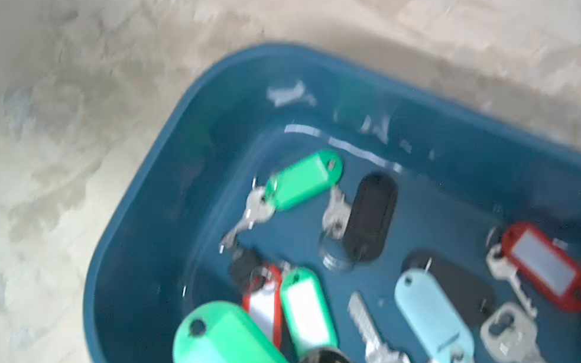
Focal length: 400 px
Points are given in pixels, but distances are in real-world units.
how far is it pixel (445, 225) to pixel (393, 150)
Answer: 0.049 m.
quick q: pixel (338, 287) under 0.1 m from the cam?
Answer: No.
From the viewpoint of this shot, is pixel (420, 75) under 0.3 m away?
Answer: Yes.
